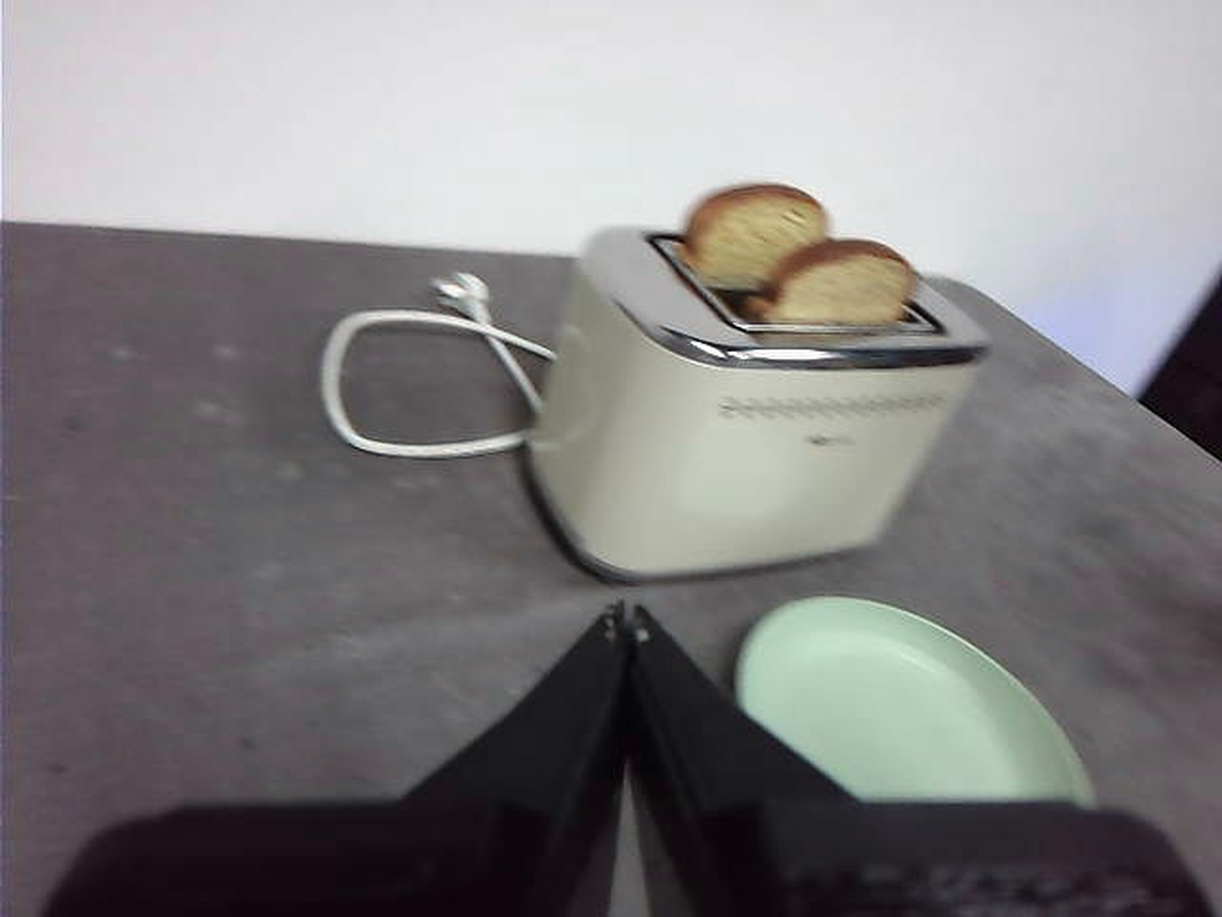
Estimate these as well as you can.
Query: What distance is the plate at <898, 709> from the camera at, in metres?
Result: ~0.508 metres
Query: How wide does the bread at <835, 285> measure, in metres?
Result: ~0.048 metres
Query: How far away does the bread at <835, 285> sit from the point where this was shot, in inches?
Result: ~18.4 inches
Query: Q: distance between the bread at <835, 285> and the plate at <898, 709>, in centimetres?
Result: ~24.8 centimetres
